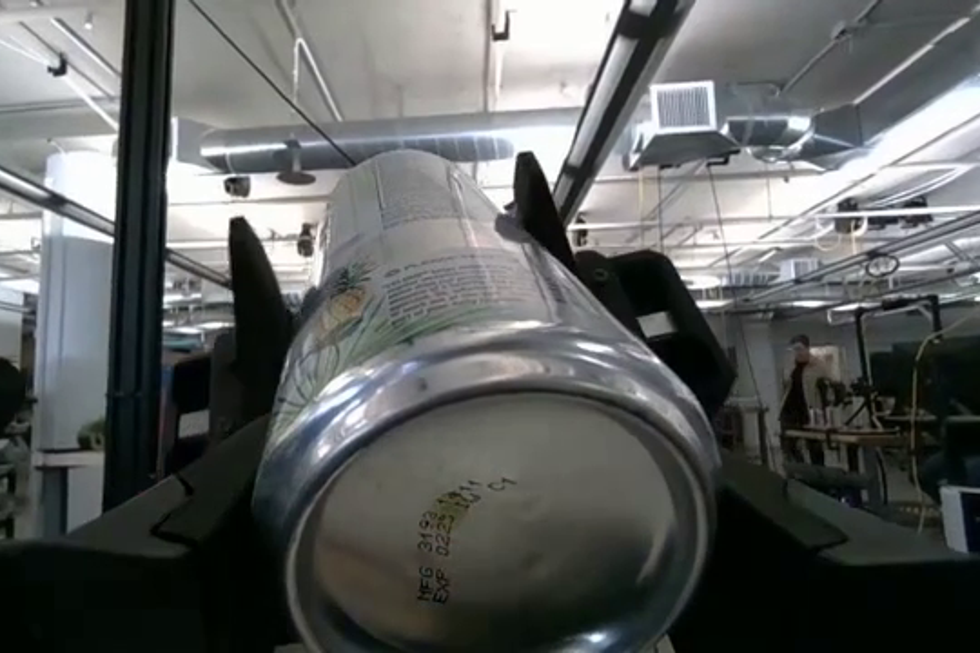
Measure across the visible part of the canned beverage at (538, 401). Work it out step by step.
Actual size ≈ 5.1 cm
Endpoints: (278, 401), (695, 401)
Size in pixels = 695 − 278 = 417 px
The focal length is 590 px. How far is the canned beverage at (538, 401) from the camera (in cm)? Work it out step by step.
Distance from the camera = focal length × actual size ÷ size in pixels = 590 × 5.1 ÷ 417 = 7.2 cm
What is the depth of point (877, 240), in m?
4.61
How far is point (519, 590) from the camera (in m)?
0.07
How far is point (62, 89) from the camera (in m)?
3.04
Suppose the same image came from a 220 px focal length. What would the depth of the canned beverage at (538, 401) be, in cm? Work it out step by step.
Distance from the camera = focal length × actual size ÷ size in pixels = 220 × 5.1 ÷ 417 = 2.7 cm
